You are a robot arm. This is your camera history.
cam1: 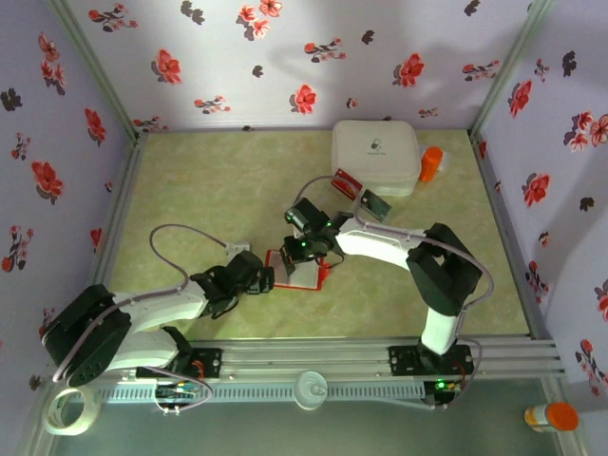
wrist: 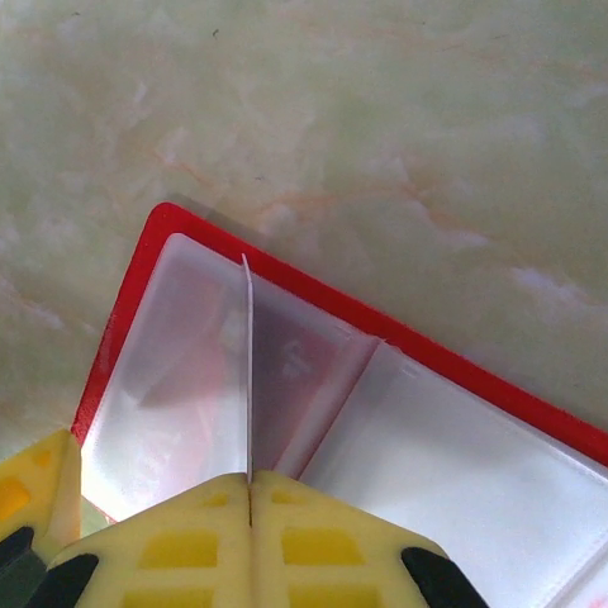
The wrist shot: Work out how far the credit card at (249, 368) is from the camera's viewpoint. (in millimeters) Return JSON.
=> {"result_mm": 139}
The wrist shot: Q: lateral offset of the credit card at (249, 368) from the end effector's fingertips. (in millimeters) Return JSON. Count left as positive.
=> {"left_mm": -1}
